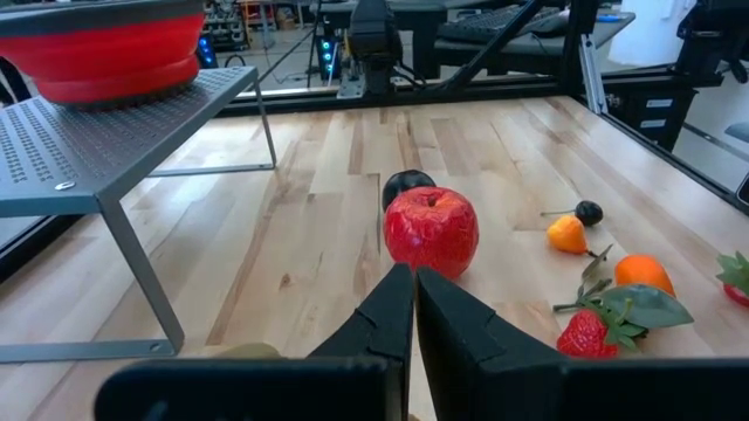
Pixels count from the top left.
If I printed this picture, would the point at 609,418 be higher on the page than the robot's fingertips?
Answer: No.
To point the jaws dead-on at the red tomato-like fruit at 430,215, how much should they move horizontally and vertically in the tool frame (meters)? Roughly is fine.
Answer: It's 0.03 meters to the right and 0.05 meters down.
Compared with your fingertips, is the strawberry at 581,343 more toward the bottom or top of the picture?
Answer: The strawberry at 581,343 is nearer the bottom of the picture than the fingertips.
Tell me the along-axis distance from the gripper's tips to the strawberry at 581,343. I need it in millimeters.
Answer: Approximately 103 millimeters.
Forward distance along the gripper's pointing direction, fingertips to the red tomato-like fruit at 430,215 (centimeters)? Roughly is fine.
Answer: 18 centimeters ahead.
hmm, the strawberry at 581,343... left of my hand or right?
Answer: Right for the strawberry at 581,343.
